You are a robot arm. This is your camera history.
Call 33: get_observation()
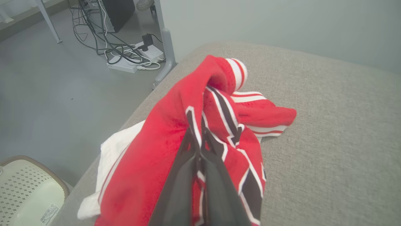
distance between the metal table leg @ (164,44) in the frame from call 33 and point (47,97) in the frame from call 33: 72.9 cm
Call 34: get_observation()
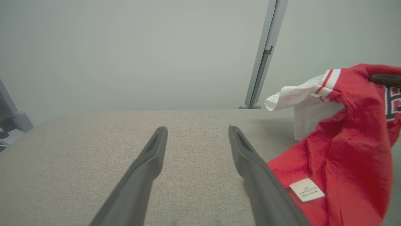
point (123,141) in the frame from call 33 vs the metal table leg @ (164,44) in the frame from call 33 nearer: Point (123,141) in the frame from call 33
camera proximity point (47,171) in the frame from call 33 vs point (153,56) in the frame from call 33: Point (47,171) in the frame from call 33
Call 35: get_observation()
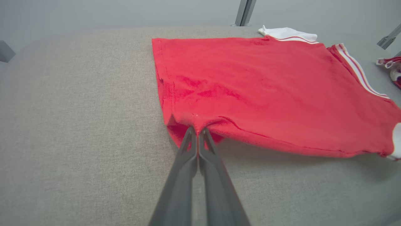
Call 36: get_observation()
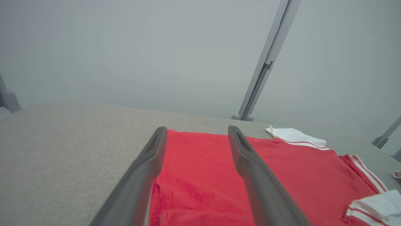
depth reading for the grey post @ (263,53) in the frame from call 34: 63.3 cm
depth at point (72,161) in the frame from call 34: 23.3 cm
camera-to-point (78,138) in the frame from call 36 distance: 25.6 cm
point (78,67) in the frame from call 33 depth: 97.3 cm
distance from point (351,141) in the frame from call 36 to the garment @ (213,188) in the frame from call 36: 52.7 cm
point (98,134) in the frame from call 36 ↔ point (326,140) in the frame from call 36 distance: 57.0 cm
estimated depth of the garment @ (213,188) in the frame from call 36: 21.7 cm
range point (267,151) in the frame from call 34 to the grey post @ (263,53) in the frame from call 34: 51.2 cm
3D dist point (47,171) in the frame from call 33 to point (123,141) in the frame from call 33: 38.7 cm
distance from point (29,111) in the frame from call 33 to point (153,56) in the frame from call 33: 72.9 cm
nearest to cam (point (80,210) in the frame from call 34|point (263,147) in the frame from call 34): Point (80,210) in the frame from call 34
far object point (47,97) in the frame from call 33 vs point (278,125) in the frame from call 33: Point (47,97) in the frame from call 33
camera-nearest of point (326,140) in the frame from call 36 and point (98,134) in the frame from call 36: Point (98,134) in the frame from call 36
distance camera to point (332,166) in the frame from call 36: 31.5 cm
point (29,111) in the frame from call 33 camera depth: 76.7 cm
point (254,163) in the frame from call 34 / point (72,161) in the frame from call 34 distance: 28.0 cm
